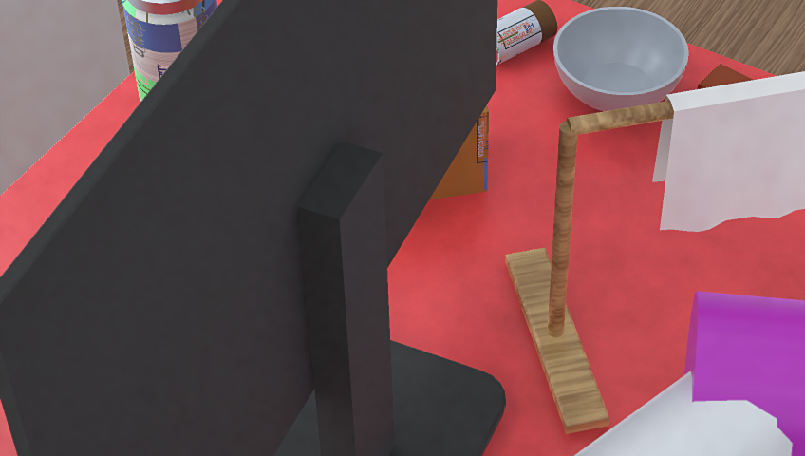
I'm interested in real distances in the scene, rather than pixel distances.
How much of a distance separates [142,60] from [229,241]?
1.645ft

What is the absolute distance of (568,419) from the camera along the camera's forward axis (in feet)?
3.86

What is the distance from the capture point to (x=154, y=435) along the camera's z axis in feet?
2.82

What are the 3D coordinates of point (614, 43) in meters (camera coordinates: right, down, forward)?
(0.172, -0.150, 1.431)

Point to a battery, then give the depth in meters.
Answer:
[524, 29], 1.426 meters

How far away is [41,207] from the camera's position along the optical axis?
1340mm

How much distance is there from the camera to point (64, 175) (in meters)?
1.36

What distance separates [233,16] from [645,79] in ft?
2.21

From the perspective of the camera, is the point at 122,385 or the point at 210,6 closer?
the point at 122,385

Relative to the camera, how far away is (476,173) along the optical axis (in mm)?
1324

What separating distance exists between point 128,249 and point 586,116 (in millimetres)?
397

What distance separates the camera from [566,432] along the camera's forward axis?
118.0 cm

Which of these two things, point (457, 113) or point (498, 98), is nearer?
point (457, 113)

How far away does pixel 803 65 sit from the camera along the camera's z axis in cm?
249.1

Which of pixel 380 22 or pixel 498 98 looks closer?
pixel 380 22

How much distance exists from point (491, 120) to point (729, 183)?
0.29 meters

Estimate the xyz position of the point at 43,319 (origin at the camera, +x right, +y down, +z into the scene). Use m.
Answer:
(-0.147, 0.037, 0.719)

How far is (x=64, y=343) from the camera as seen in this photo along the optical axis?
0.74 meters
